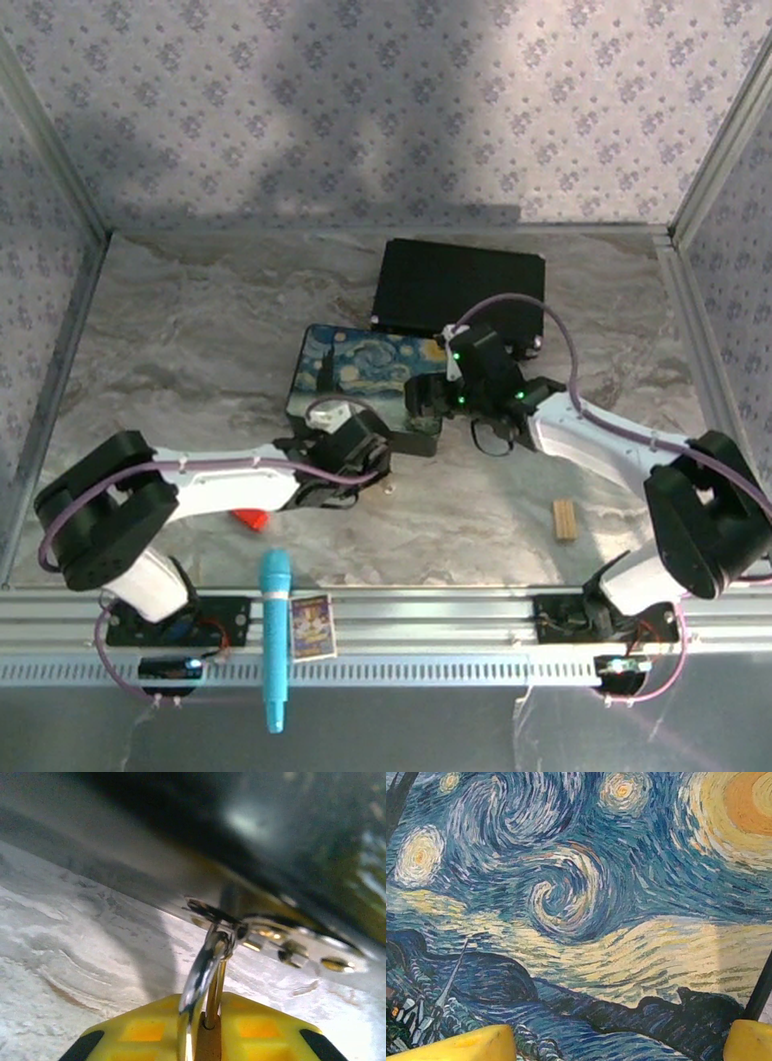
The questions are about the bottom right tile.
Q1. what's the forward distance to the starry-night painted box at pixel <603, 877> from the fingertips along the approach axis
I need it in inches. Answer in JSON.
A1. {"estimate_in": 1.7}

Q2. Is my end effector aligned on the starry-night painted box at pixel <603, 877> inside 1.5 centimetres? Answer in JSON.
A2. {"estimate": false}

